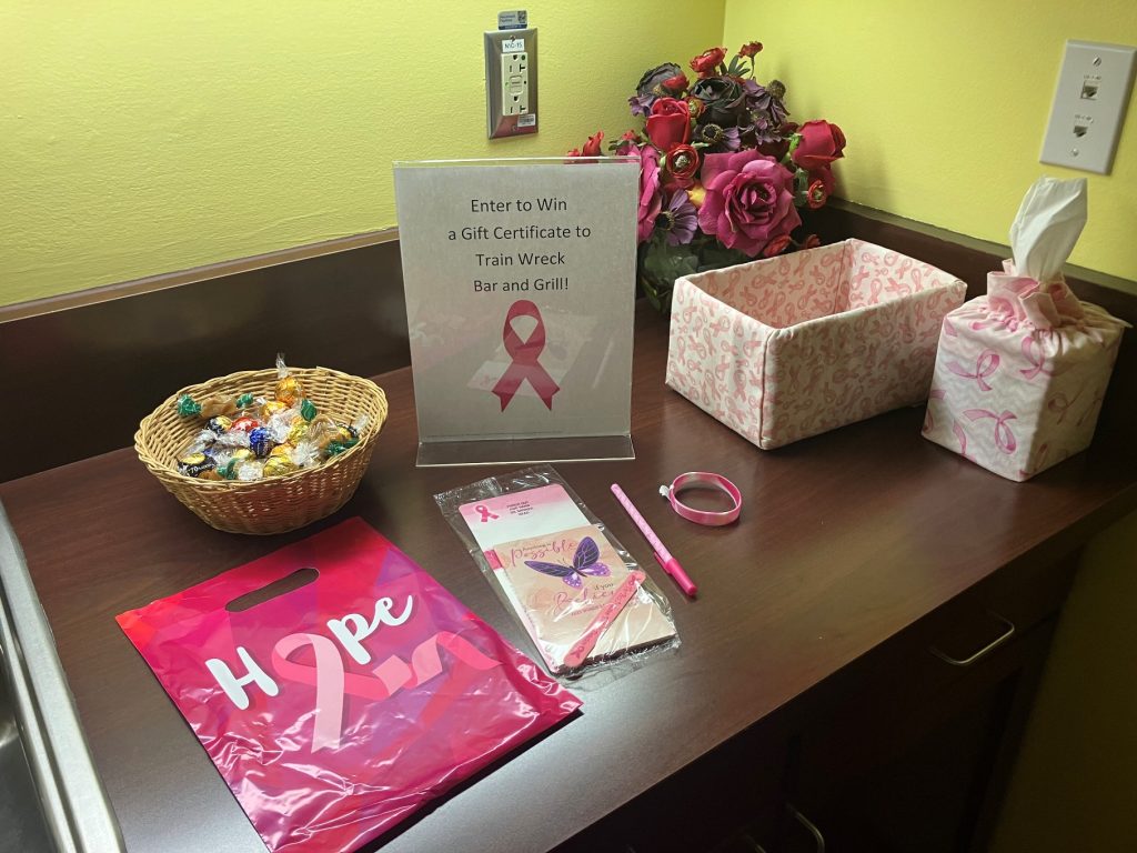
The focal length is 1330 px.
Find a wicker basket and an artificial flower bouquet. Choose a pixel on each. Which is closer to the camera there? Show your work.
Wicker basket: at (275, 490), depth ≈ 108.7 cm
Artificial flower bouquet: at (718, 170), depth ≈ 135.8 cm
Comparison: 108.7 < 135.8
Closer: wicker basket
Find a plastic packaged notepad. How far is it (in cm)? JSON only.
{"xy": [560, 572], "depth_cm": 109.4}
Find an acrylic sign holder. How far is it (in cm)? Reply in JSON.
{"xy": [520, 307], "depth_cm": 122.0}
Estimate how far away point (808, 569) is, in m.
1.10
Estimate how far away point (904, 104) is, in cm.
135.9
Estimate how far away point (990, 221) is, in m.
1.31
